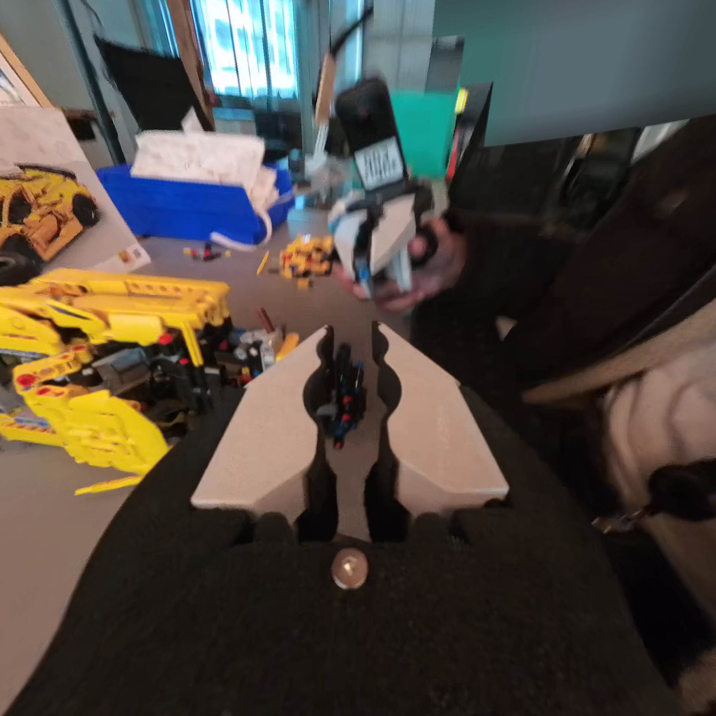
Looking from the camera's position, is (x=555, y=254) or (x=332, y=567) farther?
(x=555, y=254)

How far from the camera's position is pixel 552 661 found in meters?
0.04

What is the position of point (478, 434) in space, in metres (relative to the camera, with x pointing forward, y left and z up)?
(0.079, -0.031, -0.020)

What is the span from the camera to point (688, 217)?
0.706ft

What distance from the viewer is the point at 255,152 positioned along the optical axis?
0.61 metres

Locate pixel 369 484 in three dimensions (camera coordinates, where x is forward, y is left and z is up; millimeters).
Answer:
(210, -7, -87)

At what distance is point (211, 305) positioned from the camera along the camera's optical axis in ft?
0.52

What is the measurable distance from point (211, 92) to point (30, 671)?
506.6 centimetres

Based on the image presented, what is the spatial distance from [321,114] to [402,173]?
4.559 ft

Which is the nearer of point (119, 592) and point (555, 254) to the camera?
point (119, 592)

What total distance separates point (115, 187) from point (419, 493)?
699mm

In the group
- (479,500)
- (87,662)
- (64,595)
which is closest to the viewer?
(87,662)

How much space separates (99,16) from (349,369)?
20.090ft

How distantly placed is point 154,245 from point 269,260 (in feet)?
0.72

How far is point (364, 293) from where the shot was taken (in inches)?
10.77

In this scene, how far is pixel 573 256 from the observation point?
312 millimetres

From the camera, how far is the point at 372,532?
0.19 meters

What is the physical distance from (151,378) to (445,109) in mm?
1417

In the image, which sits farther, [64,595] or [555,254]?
[555,254]

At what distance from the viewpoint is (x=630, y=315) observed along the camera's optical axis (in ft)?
0.82

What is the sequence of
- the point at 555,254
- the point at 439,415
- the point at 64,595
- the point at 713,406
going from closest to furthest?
the point at 439,415, the point at 64,595, the point at 713,406, the point at 555,254

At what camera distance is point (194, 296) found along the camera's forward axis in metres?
0.16

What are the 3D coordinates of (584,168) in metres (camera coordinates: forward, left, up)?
(3.068, -2.282, 1.913)
